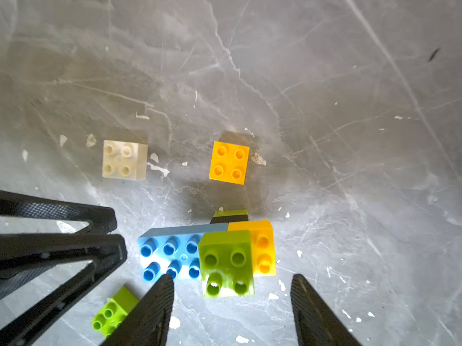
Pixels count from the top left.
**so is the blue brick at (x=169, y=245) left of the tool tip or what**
yes

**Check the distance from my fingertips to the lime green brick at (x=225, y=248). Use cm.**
2.1 cm

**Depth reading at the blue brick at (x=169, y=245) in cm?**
13.6 cm

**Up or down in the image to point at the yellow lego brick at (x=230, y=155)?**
up

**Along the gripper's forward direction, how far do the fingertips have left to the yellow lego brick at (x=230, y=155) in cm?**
9.6 cm

